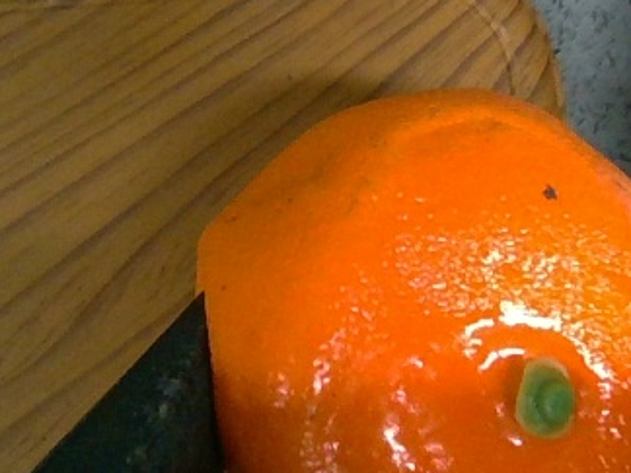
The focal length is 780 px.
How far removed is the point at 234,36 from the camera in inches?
5.48

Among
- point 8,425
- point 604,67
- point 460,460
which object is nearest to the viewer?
point 460,460

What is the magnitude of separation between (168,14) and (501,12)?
0.06m

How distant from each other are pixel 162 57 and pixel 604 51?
9.1 cm

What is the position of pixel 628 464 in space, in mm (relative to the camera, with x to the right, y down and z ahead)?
(31, 22, 76)

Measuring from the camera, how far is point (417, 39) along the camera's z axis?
144mm

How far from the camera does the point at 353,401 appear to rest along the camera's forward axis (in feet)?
0.25

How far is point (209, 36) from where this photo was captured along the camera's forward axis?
0.454ft

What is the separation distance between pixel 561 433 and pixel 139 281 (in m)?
0.08

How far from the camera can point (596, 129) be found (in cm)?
15.7

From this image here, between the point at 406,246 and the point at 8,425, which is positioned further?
the point at 8,425

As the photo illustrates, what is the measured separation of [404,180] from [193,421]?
32mm

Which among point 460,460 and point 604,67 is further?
point 604,67

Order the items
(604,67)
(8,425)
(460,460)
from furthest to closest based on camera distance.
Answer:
(604,67)
(8,425)
(460,460)

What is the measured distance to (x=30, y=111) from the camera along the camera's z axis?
133mm

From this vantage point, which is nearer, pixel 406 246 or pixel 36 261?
pixel 406 246

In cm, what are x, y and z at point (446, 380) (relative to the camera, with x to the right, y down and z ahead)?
(1.3, 1.4, 7.6)

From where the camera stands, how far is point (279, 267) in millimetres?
81

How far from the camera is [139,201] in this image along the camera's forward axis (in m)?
0.13

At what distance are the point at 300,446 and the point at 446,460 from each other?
0.047 feet

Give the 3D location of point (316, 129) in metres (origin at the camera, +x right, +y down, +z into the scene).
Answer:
(0.000, -0.014, 0.099)

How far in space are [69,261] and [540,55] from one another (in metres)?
0.10

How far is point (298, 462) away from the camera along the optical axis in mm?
78
